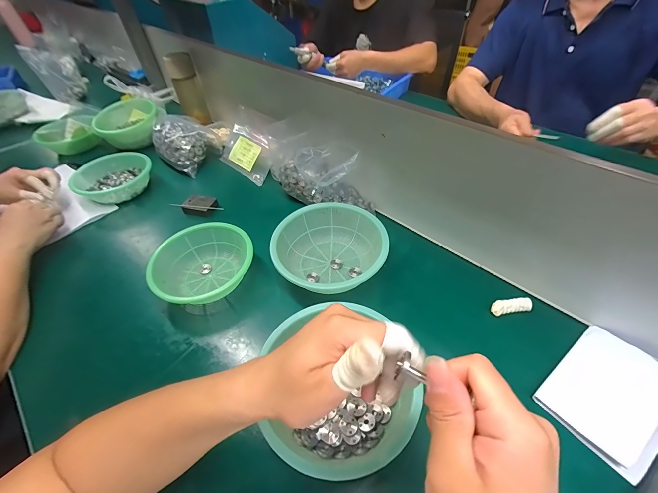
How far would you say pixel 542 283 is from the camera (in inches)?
18.77

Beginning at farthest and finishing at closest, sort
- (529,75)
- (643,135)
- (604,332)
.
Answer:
(529,75), (643,135), (604,332)

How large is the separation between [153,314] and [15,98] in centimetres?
112.0

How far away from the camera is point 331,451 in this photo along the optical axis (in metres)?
0.335

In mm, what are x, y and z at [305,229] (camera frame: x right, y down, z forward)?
(-44, -31, 567)

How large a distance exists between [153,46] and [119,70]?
0.408 metres

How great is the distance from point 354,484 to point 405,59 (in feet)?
3.673

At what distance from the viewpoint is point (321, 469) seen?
0.290 m

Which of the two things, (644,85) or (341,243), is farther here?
(644,85)

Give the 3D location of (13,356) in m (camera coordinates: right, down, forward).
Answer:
(-0.470, 0.163, 0.451)

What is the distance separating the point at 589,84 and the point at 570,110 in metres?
0.071

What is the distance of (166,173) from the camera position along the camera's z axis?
0.743 meters

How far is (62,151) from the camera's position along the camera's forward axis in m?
0.873

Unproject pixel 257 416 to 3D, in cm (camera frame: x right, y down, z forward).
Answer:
(-5.1, 12.1, 21.5)

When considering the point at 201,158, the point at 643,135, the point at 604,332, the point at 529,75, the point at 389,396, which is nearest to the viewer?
the point at 389,396

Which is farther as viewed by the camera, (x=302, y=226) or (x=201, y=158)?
(x=201, y=158)

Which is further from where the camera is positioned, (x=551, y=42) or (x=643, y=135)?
(x=551, y=42)

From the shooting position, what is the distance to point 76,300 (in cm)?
52.7

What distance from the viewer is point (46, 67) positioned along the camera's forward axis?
1026 mm

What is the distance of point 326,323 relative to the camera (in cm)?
21.5

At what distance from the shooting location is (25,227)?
1.815 feet

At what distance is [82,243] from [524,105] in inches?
49.27

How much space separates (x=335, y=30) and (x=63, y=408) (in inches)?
53.08
